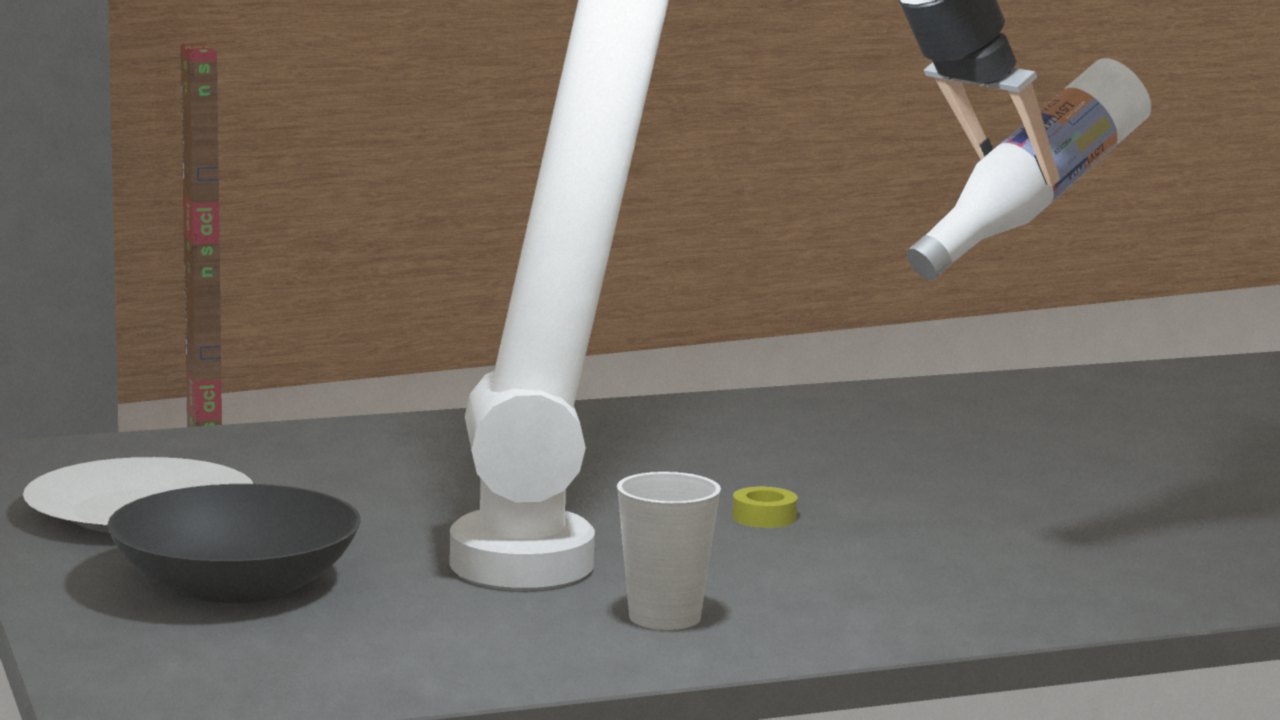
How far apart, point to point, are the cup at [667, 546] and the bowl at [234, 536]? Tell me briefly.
It's about 1.2 ft.
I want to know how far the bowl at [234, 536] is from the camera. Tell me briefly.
Estimated at 6.8 ft.
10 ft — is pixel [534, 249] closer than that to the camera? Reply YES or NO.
YES
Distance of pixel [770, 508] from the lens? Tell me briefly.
About 7.2 ft.
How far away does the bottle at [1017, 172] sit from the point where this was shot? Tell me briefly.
The camera is 6.6 ft from the bottle at [1017, 172].
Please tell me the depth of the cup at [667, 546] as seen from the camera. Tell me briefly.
That's 6.3 ft.
